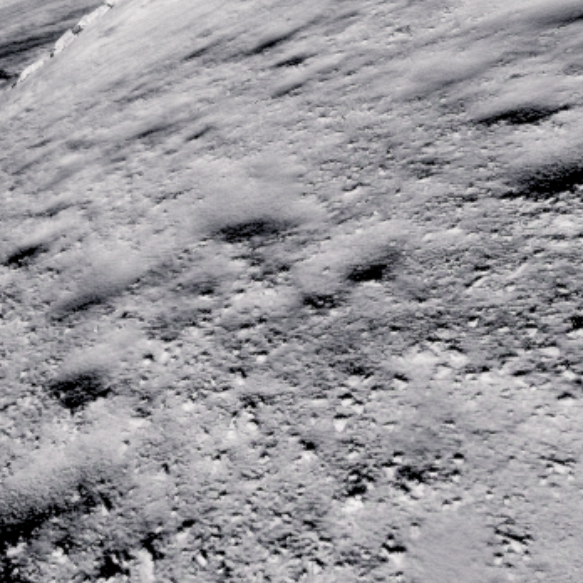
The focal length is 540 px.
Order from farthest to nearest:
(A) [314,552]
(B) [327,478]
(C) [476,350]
1. (C) [476,350]
2. (B) [327,478]
3. (A) [314,552]

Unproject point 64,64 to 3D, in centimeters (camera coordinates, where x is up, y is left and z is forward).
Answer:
(748, 745, 1591)

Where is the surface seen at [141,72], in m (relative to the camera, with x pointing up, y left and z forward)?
(4.76, 3.24, 10.79)

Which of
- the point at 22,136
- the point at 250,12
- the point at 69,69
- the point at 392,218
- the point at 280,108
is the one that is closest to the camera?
the point at 392,218

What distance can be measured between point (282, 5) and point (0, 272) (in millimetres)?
7285

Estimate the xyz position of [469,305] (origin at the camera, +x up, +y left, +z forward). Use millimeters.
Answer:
(-51, -976, 3285)

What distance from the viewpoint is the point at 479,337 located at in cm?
310

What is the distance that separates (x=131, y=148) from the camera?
769 centimetres

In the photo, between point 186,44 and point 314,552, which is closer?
point 314,552

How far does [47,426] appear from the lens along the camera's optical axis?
3802 millimetres

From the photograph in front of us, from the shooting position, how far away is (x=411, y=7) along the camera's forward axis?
737 centimetres

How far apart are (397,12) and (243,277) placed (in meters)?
5.30

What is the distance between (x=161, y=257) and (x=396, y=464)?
305 centimetres

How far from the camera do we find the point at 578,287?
3154 millimetres

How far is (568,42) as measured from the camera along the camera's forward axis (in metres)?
5.23

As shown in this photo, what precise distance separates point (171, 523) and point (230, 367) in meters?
1.00

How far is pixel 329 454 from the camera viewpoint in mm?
2888

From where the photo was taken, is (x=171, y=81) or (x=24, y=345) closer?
(x=24, y=345)

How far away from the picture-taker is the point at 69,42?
20.9 m

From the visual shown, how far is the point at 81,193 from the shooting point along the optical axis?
23.6 feet

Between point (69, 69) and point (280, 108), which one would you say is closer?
point (280, 108)

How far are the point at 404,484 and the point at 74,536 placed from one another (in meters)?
1.82

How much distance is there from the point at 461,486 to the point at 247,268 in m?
2.29
